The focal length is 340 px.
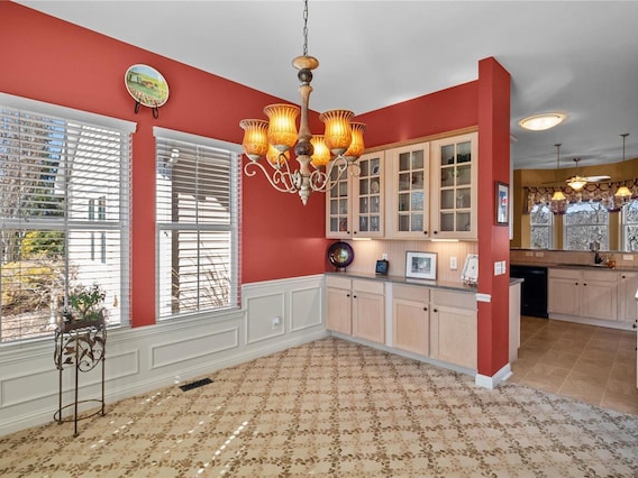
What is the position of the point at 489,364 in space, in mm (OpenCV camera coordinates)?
(1559, 1145, 3085)

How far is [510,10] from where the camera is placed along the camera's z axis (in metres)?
2.44

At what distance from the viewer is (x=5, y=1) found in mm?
2365

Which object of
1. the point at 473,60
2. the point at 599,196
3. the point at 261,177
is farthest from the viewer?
the point at 599,196

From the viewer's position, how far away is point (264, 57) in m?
3.16

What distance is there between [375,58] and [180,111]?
6.27 ft

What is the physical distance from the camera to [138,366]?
2.97 metres

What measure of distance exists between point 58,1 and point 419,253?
3.99 meters

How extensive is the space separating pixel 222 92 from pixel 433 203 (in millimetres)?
2535

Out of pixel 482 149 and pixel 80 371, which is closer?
pixel 80 371

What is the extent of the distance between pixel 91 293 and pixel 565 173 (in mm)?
8807

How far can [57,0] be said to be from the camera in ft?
7.91

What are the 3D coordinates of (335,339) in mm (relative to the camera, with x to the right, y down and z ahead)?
(220, 1342, 4518)

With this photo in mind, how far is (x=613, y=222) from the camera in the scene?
6.81m

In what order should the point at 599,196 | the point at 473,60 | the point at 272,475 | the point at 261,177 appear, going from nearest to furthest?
1. the point at 272,475
2. the point at 473,60
3. the point at 261,177
4. the point at 599,196

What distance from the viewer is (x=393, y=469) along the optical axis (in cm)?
201

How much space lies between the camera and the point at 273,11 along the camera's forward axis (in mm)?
2500

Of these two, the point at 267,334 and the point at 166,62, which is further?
the point at 267,334

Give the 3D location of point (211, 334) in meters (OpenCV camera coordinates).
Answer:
(-1.10, 0.98, 3.47)

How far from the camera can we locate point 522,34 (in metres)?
2.70

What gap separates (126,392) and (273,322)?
1.61 metres

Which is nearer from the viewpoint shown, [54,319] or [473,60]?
[54,319]

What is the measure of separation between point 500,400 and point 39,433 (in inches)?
139
